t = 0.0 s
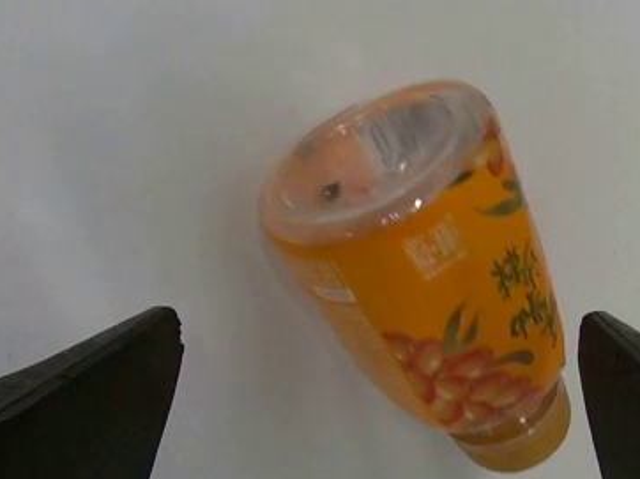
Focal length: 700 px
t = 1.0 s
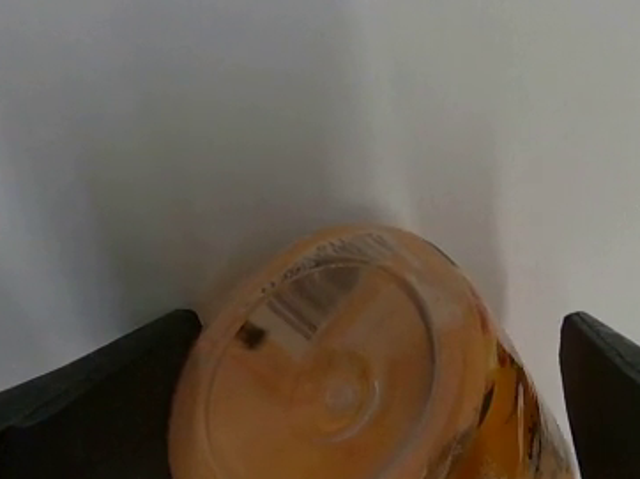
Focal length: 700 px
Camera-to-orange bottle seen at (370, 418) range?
about 113 millimeters
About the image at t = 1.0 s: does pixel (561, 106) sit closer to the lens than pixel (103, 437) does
no
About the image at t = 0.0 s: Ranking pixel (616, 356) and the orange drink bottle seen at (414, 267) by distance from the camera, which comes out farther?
the orange drink bottle seen at (414, 267)
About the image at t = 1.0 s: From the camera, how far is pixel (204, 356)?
about 126 millimeters
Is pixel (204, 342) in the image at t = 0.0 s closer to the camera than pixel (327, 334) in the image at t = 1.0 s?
no
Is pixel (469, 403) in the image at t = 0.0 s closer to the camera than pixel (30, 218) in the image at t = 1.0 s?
no
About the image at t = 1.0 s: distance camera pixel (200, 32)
about 123 millimeters
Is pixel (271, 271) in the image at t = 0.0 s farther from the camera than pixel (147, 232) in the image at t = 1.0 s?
yes
